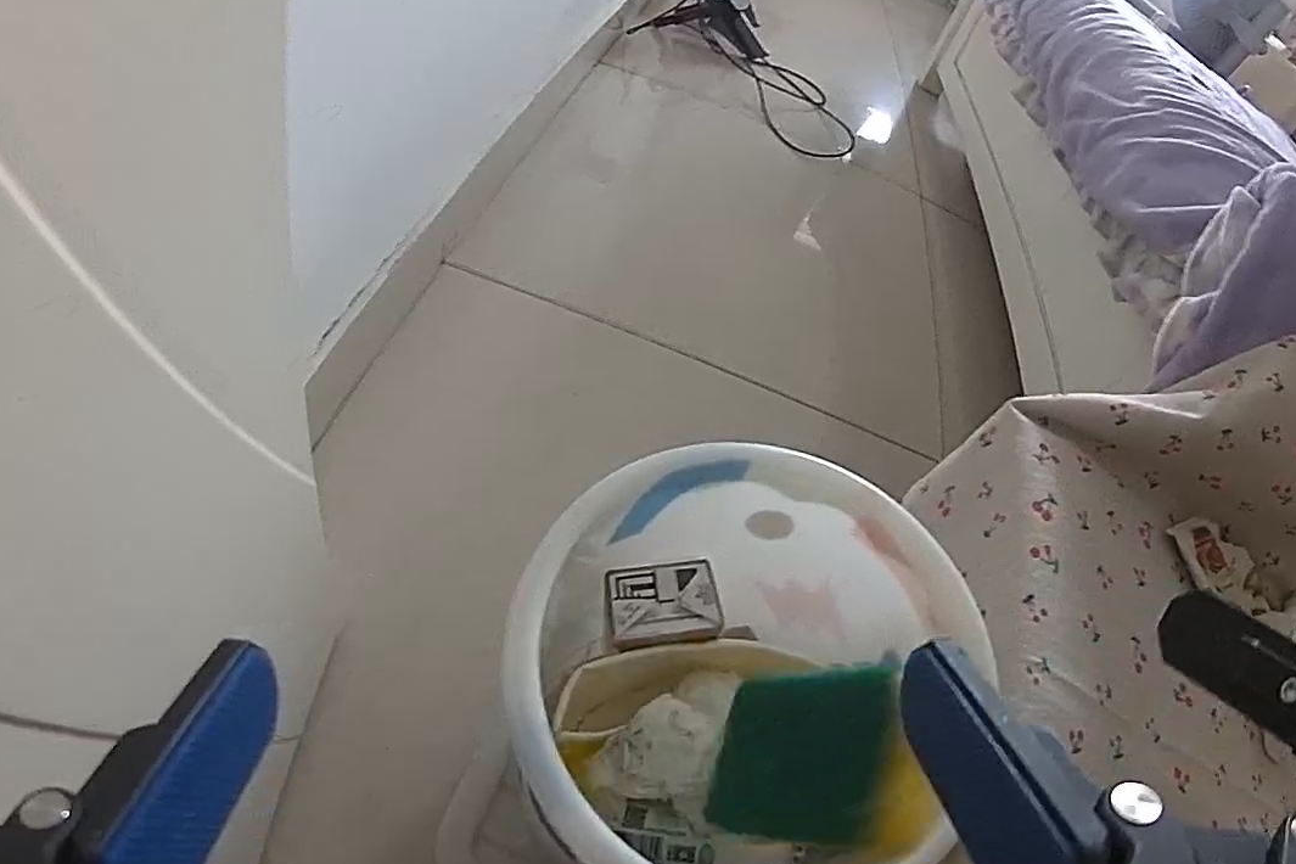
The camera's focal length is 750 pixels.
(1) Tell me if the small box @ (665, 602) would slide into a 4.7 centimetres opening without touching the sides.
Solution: Yes.
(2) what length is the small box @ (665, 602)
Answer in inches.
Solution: 2.0 inches.
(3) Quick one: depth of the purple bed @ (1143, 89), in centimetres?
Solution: 58.6 centimetres.
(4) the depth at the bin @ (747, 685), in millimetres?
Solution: 262 millimetres.
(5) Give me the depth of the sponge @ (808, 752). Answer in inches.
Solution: 9.2 inches.
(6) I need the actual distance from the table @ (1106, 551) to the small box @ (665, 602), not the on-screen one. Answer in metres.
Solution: 0.226 metres.
